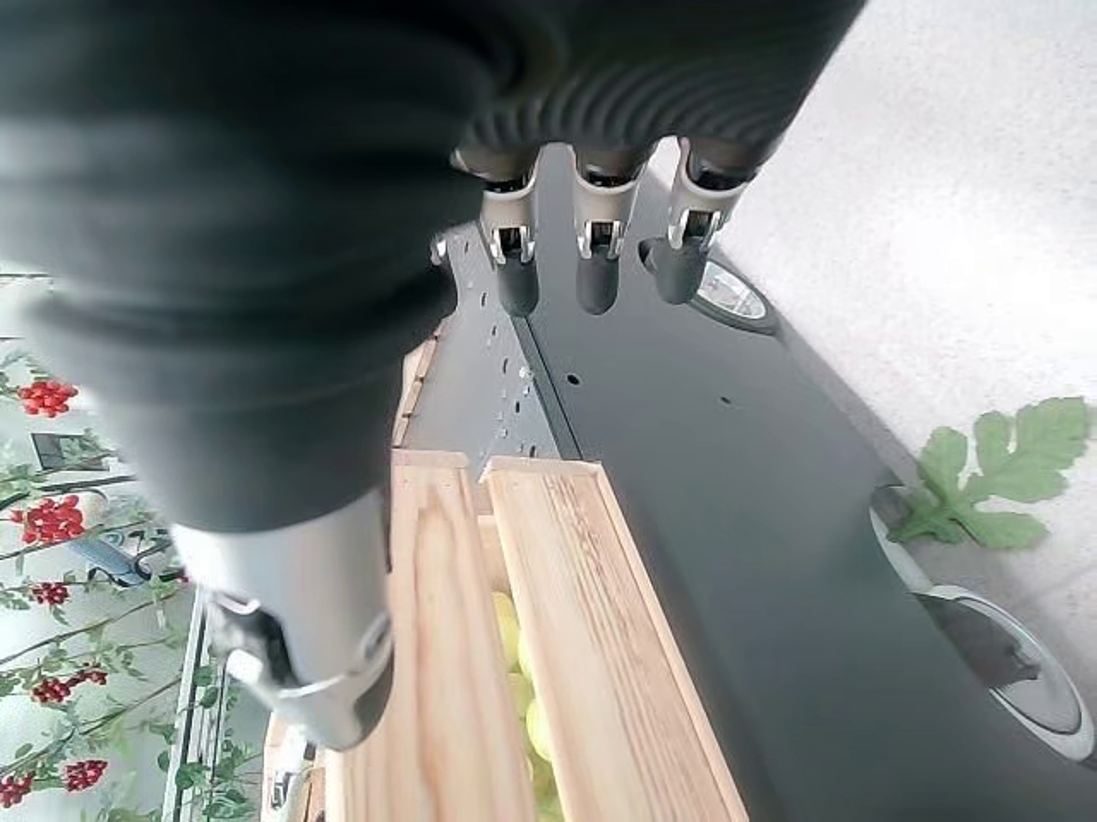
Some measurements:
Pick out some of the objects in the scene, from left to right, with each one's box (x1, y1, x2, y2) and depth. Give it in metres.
red berry cluster: [65, 760, 108, 793], 0.872 m
wooden crate: [326, 450, 747, 822], 0.159 m
green leaf: [919, 426, 968, 498], 0.485 m
green leaf: [963, 509, 1047, 550], 0.448 m
green leaf: [974, 411, 1011, 473], 0.455 m

